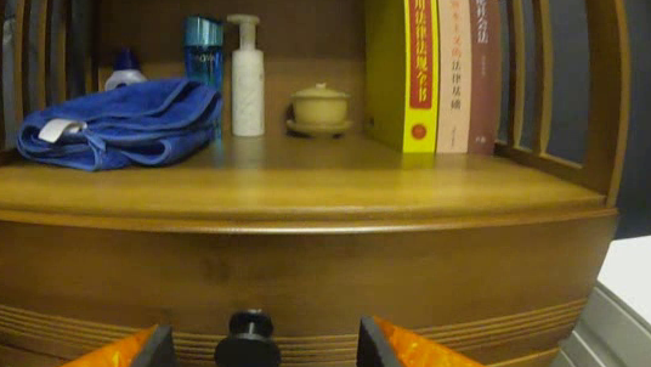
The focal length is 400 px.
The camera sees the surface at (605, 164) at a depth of 27.6 cm.
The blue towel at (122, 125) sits 32.5 cm from the camera.
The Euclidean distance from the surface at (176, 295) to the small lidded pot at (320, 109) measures 36.4 cm.
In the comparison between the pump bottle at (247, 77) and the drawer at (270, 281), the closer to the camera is the drawer.
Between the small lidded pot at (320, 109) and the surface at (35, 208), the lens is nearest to the surface at (35, 208).
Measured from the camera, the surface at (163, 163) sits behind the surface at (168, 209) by 10.2 cm.
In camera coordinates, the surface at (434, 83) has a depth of 44.3 cm.
